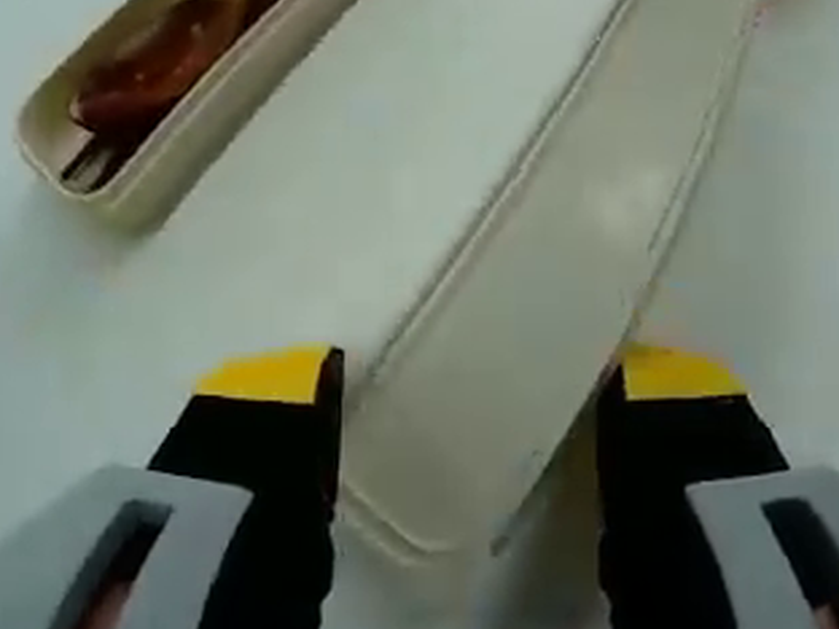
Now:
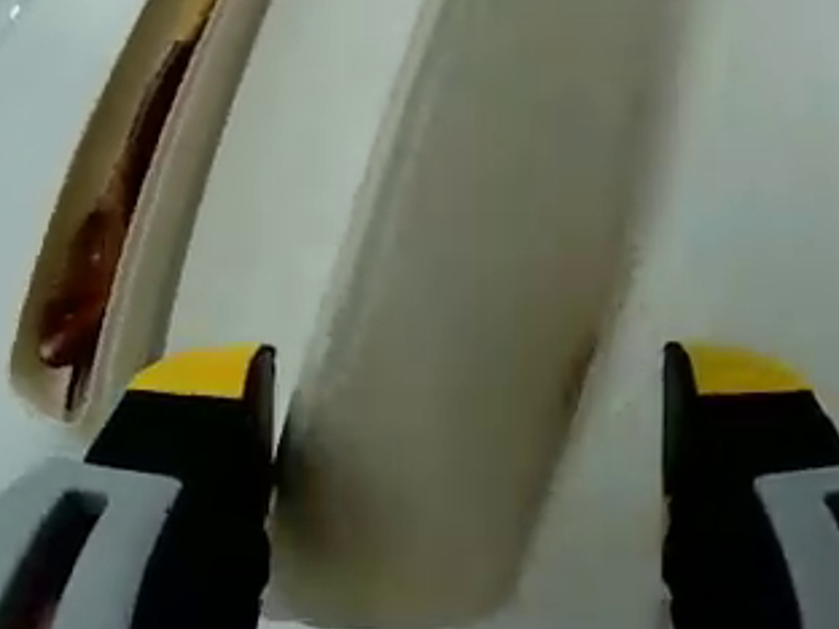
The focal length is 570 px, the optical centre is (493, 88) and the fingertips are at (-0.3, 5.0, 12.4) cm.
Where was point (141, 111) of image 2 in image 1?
out of view
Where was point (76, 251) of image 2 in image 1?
[174, 19]
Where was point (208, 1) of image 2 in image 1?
out of view
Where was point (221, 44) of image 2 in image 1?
out of view
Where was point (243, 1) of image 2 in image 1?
out of view
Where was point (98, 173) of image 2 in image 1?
out of view
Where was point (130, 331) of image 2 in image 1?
[195, 128]
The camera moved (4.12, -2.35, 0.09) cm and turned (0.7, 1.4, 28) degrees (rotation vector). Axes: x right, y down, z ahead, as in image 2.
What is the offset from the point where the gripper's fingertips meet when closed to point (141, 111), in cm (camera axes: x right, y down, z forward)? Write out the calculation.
Same point in image 1: out of view, so can't triangulate
Depth ≈ 18.0 cm
Right of the camera ≈ -12.9 cm
Down from the camera ≈ 0.8 cm
From the fingertips = (right, down, depth) − fingertips = (-12.9, 0.8, 18.0) − (-0.3, 5.0, 12.4) = (-12.6, -4.2, 5.6) cm
Between the fingers? no
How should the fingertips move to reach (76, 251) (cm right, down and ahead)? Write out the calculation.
Same point in image 1: (174, 19)
Lens distortion: too large to triangulate
Depth ≈ 14.8 cm
Right of the camera ≈ -14.0 cm
Down from the camera ≈ 5.5 cm
From the fingertips = (right, down, depth) − fingertips = (-14.0, 5.5, 14.8) − (-0.3, 5.0, 12.4) = (-13.7, 0.5, 2.4) cm
Between the fingers? no
